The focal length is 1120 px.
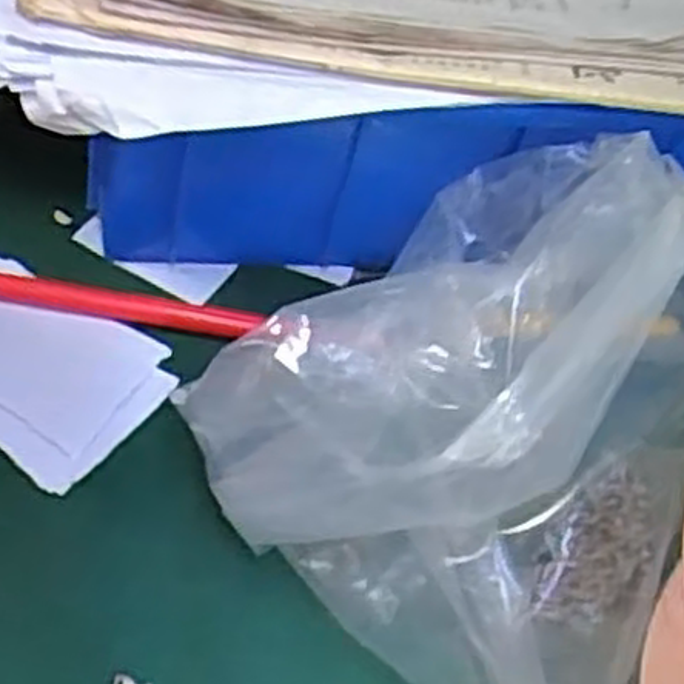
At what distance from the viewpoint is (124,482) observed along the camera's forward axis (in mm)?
334

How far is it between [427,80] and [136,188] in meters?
0.11

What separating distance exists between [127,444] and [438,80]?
5.66 inches

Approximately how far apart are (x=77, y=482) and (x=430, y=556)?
0.351 feet

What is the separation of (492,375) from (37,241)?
194 mm

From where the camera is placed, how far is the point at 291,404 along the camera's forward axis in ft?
0.94

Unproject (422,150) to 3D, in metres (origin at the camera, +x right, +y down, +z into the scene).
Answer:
(0.026, -0.062, 0.360)

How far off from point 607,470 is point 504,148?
0.357ft

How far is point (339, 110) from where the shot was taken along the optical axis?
0.33m

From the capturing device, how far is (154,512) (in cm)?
33.1

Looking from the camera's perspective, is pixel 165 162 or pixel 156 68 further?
pixel 165 162

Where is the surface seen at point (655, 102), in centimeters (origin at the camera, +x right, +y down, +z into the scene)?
(9.6, -7.4, 34.8)

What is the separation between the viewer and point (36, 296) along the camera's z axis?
1.209ft

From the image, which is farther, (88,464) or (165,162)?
(165,162)

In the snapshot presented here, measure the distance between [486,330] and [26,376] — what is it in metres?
0.15

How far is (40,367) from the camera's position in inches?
14.05

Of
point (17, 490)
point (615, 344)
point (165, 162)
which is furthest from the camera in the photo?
point (165, 162)

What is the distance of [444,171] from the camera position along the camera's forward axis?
0.37m

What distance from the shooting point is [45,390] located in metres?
0.35

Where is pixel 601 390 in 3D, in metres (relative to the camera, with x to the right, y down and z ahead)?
(0.064, 0.012, 0.289)

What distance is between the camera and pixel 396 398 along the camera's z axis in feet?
0.91

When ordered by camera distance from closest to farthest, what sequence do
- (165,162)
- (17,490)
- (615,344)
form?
(615,344)
(17,490)
(165,162)
